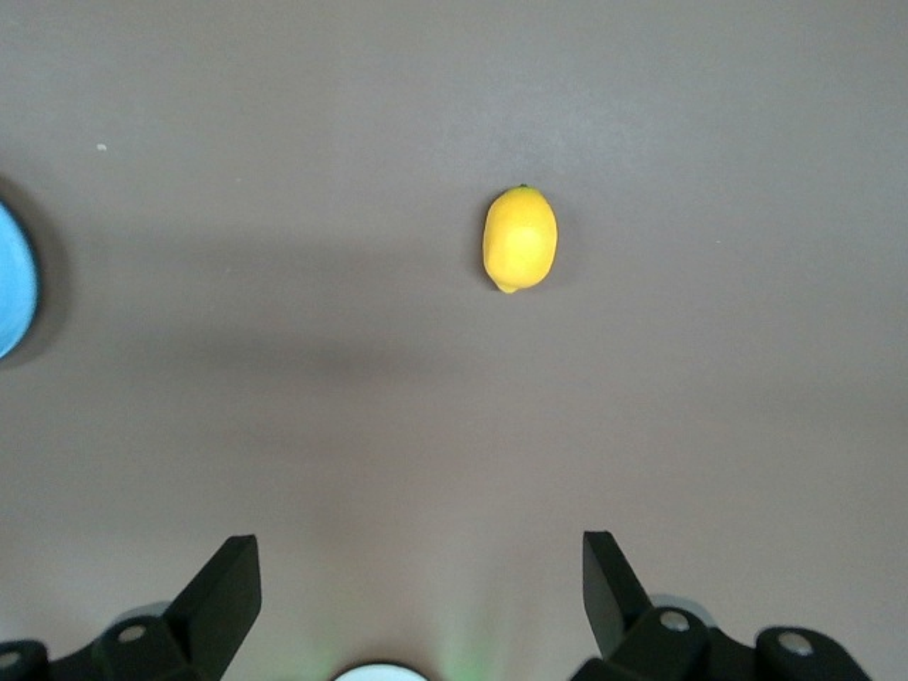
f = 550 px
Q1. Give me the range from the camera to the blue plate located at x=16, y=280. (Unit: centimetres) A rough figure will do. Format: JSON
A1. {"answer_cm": 48}

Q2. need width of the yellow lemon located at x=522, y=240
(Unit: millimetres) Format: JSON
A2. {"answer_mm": 63}

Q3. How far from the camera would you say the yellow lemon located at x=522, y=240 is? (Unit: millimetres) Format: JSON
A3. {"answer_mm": 448}

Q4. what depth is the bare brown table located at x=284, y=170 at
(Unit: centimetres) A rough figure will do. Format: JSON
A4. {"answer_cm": 47}

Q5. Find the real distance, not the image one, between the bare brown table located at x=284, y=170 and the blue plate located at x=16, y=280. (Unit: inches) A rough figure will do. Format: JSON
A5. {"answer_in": 10}

